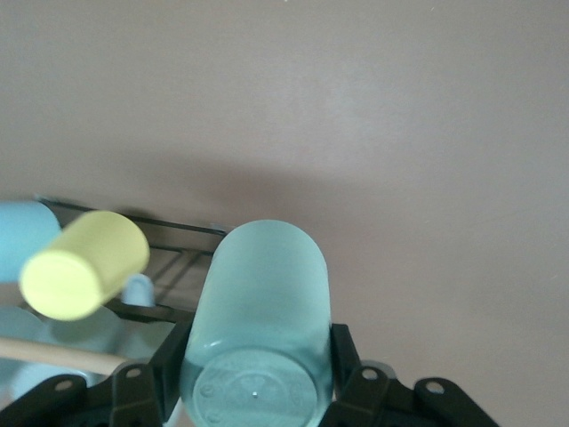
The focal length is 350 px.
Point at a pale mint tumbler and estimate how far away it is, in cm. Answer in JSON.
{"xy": [258, 366], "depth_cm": 11.8}
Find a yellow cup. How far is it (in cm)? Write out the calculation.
Position in the image: (85, 266)
Edges: (58, 236), (111, 296)
Size in the image = sqrt((111 - 58)^2 + (296 - 236)^2) = 80 px
True size ≈ 6.2 cm
Depth = focal length * true size / size in the image = 350 * 6.2 / 80 = 27.1 cm
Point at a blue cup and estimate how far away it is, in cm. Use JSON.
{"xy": [28, 224], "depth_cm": 29.6}
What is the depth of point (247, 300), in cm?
13.4
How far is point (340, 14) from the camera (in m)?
0.35
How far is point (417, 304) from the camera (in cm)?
42.5
